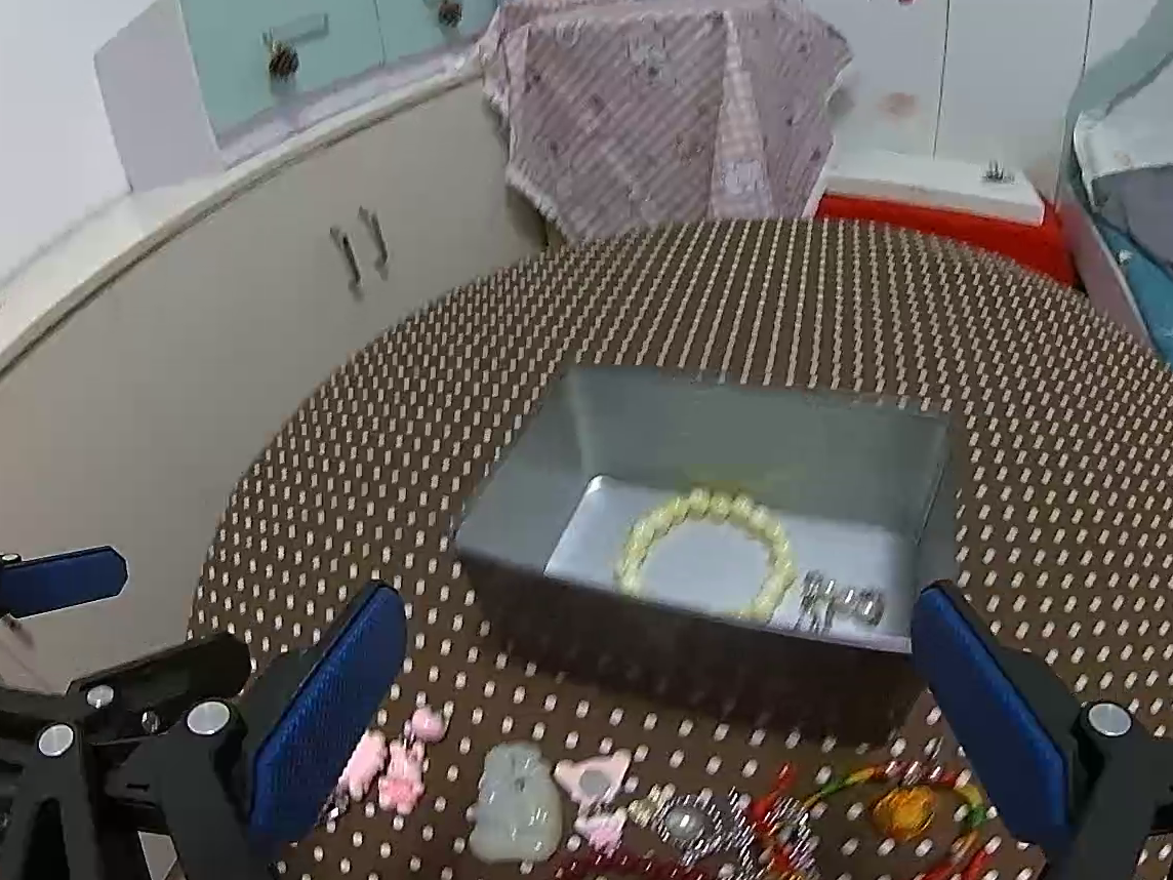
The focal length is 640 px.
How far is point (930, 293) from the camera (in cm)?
37.9
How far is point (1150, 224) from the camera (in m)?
0.984
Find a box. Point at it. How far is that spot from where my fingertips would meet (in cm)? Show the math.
Where the fingertips would meet: pixel (660, 585), depth ≈ 12.9 cm
Box: pixel (860, 479), depth ≈ 22.9 cm
Ahead = object depth − fingertip depth = 22.9 − 12.9 = 10.0 cm
Right of the fingertips ≈ 7.6 cm
Down from the fingertips ≈ -1.1 cm
Straight-line distance = √(ahead² + right² + down²) = √(10.0² + 7.6² + (-1.1)²) = 12.6 cm
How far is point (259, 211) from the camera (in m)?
0.673
